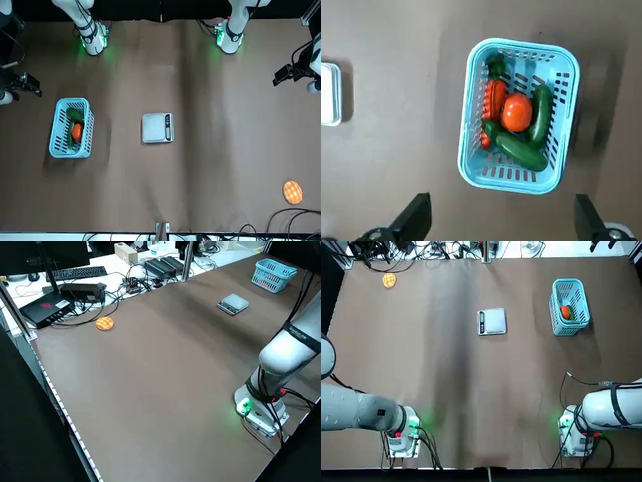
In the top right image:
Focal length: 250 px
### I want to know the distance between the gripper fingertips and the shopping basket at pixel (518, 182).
Distance is 0.326 m.

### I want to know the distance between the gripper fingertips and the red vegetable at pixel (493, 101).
Distance is 0.399 m.

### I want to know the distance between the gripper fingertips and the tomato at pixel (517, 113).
Distance is 0.362 m.

